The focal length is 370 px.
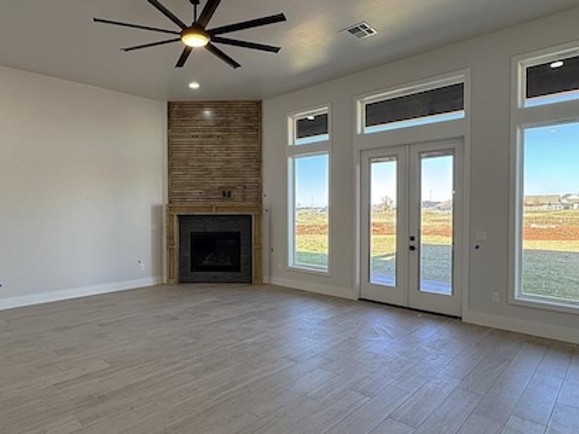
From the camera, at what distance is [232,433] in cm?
239

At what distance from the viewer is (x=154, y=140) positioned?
7052 mm

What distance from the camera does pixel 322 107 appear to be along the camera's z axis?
6540 millimetres

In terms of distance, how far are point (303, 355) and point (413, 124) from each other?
3.63 metres

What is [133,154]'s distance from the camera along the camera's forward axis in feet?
22.1

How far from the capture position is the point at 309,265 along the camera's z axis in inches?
271

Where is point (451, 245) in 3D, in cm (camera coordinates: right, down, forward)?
(211, 38, 528)

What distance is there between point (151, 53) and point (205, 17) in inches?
81.9

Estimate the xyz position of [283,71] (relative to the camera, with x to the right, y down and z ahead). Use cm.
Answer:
(-13, -225, 581)

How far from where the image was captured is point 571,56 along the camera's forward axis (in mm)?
4487

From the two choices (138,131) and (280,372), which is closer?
(280,372)

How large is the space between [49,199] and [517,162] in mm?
6535

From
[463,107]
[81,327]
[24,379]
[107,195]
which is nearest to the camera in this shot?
[24,379]

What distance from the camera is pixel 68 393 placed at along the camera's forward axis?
2771 mm

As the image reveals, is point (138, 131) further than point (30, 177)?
Yes

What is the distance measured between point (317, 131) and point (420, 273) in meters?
2.96

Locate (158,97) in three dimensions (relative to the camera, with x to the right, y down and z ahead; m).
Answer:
(-2.52, -2.28, 6.87)

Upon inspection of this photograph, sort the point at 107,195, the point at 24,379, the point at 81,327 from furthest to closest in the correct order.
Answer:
the point at 107,195
the point at 81,327
the point at 24,379

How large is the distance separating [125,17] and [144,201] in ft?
12.3

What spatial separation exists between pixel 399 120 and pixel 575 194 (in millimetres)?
2309

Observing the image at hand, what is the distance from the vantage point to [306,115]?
6942mm

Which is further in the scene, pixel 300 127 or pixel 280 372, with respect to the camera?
pixel 300 127

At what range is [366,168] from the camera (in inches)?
241
